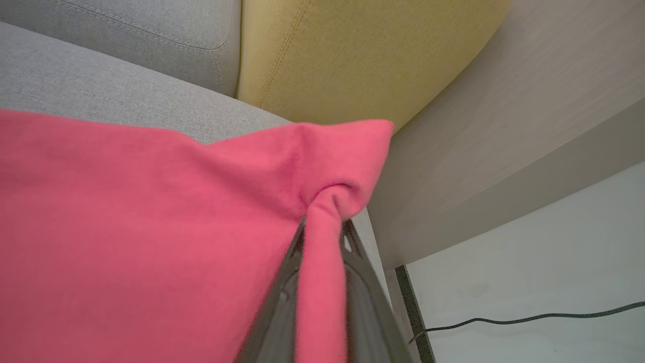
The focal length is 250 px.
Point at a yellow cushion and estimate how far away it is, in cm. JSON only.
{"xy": [350, 59], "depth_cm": 34.1}
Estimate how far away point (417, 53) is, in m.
0.353
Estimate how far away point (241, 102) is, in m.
0.328
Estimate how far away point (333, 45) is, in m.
0.324
